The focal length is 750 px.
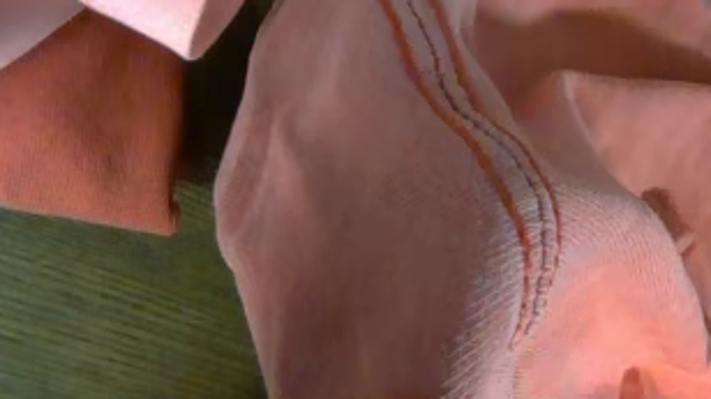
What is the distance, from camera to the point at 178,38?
108mm

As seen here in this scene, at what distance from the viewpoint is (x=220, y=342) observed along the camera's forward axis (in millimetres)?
191

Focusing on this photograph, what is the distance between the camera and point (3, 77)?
0.132 metres

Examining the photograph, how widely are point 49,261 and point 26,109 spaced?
0.050 metres

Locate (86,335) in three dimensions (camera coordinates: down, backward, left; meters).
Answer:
(0.032, -0.180, 0.063)

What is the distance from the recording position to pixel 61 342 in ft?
0.585

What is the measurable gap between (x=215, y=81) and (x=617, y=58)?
11.1 cm

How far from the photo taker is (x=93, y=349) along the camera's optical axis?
0.181 metres

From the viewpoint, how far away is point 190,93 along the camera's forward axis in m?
0.178

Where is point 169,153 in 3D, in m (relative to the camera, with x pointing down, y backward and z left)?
(-0.009, -0.156, 0.037)

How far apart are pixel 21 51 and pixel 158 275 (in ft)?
0.230

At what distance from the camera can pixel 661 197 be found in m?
0.219

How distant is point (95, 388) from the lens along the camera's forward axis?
183 millimetres

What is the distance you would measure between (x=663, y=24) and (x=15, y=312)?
0.604 ft

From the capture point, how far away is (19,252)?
0.565ft

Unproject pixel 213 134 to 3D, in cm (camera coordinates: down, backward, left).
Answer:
(-1.5, -18.0, 3.3)
